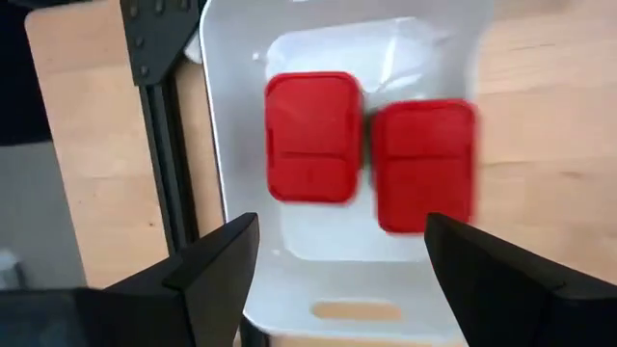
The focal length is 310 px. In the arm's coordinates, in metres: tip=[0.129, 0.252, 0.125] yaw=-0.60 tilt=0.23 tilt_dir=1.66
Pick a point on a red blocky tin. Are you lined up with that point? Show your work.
Red blocky tin: pixel (313, 99)
Where the gripper would land: (345, 197)
Gap right in the image ≈ -0.016 m
Gap up in the image ≈ 0.048 m
Image right, in the arm's axes = (cos(yaw), sin(yaw)) = (cos(-0.60), sin(-0.60)) = (0.825, -0.565)
Image up, in the arm's axes = (-sin(yaw), cos(yaw)) = (0.565, 0.825)
Move = gap right × image right + gap up × image up = -0.016 × (0.825, -0.565) + 0.048 × (0.565, 0.825) = (0.014, 0.049) m
New position = tip + move = (0.129, 0.252) + (0.014, 0.049) = (0.143, 0.301) m
Distance to move = √(0.014² + 0.049²) = 0.051 m
Lined up (within 0.02 m)? 0.051 ≥ 0.02, so no
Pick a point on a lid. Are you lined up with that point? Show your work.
Lid: pixel (422, 129)
Where the gripper would land: (345, 197)
Gap right in the image ≈ 0.035 m
Gap up in the image ≈ 0.035 m
Image right, in the arm's axes = (cos(yaw), sin(yaw)) = (cos(-0.60), sin(-0.60)) = (0.825, -0.565)
Image up, in the arm's axes = (-sin(yaw), cos(yaw)) = (0.565, 0.825)
Move = gap right × image right + gap up × image up = 0.035 × (0.825, -0.565) + 0.035 × (0.565, 0.825) = (0.049, 0.009) m
New position = tip + move = (0.129, 0.252) + (0.049, 0.009) = (0.178, 0.261) m
Distance to move = √(0.049² + 0.009²) = 0.050 m
Lined up (within 0.02 m)? 0.050 ≥ 0.02, so no
